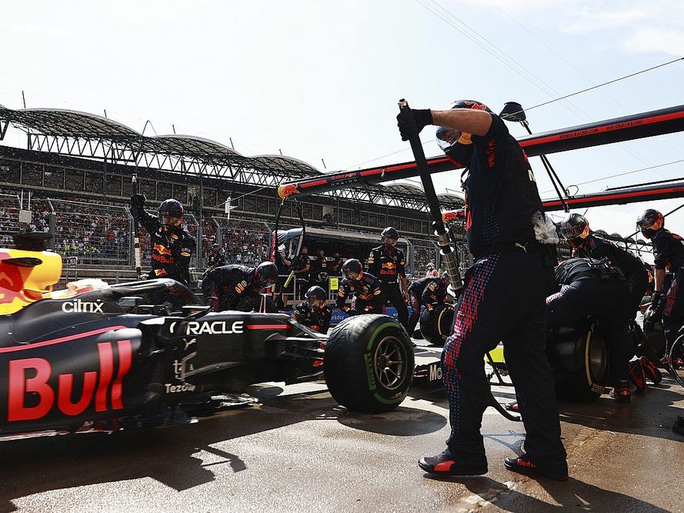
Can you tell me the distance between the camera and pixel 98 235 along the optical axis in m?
10.4

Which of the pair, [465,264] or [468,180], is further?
[465,264]

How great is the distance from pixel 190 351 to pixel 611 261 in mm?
3555

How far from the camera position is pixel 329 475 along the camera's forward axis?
263 cm

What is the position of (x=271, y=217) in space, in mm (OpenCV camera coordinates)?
(-3887, -2153, 31421)

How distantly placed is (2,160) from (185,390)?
2482cm

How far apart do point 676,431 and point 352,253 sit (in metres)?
14.1

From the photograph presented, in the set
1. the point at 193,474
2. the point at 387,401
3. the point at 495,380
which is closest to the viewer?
the point at 193,474

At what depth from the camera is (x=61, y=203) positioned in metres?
9.86

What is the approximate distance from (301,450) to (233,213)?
90.4ft

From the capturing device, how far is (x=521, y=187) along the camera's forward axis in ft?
8.85

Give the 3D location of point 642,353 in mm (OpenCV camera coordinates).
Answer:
(2771, 896, 5333)

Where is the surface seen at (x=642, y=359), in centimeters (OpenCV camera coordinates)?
(278, 95, 534)

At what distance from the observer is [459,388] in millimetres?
2636

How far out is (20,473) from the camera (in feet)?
8.68

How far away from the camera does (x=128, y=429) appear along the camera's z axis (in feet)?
9.49

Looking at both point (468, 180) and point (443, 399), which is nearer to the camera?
point (468, 180)

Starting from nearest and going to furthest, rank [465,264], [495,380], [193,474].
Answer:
[193,474] < [495,380] < [465,264]

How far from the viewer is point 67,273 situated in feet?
30.4

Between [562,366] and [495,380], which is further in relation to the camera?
[495,380]

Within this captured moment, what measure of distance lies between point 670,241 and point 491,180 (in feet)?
15.5

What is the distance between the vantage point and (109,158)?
2514 cm

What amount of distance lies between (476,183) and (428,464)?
4.38 feet
